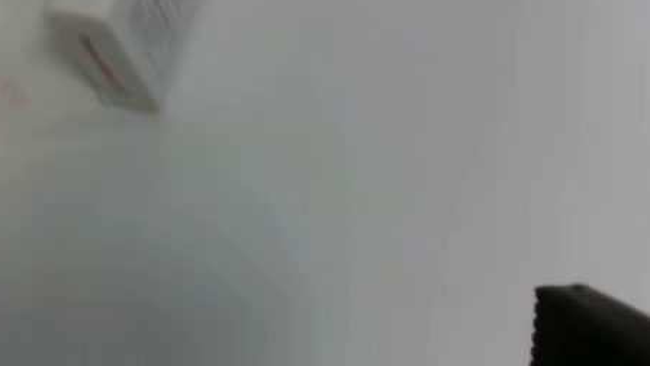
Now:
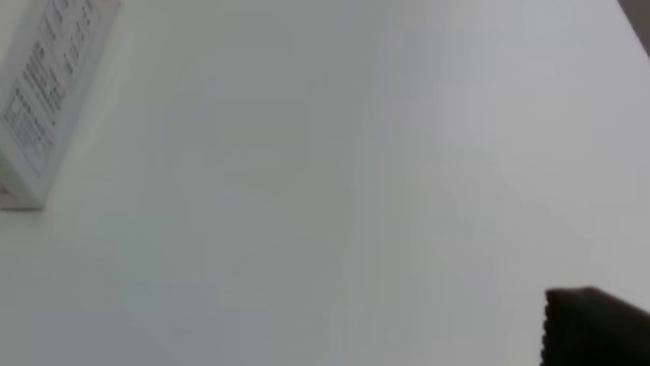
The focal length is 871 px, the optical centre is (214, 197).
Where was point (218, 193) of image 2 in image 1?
[361, 120]
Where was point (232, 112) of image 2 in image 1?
[387, 15]
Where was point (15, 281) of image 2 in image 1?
[126, 193]
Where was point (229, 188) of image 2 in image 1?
[375, 114]
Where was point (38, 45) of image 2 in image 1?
out of view
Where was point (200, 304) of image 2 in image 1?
[331, 254]
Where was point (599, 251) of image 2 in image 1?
out of view
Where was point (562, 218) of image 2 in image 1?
out of view
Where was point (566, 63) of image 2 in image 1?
out of view
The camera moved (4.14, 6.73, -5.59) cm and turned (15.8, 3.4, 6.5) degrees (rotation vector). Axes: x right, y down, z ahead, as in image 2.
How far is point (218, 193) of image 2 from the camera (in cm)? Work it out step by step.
In image 1: (361, 120)
Lens distortion: small
With the camera's turn undone = (361, 120) rotated by (-15.8, -3.4, -6.5) degrees = (314, 348)
Disparity in y = 348 - 193 = 155 px
Pixels from centre = 348 - 197 = 151 px
Depth = (focal length · move down - pixels from centre · move ahead) / disparity = (871 · 6.73 - 151 · (-5.59)) / 155 = (5861.83 - (-844.09)) / 155 = 6705.92 / 155 = 43.3 cm
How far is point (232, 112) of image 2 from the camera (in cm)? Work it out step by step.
In image 1: (387, 15)
Lens distortion: small
With the camera's turn undone = (387, 15) rotated by (-15.8, -3.4, -6.5) degrees = (323, 243)
Disparity in y = 243 - 112 = 131 px
Pixels from centre = 243 - 197 = 46 px
Depth = (focal length · move down - pixels from centre · move ahead) / disparity = (871 · 6.73 - 46 · (-5.59)) / 131 = (5861.83 - (-257.14)) / 131 = 6118.97 / 131 = 46.7 cm
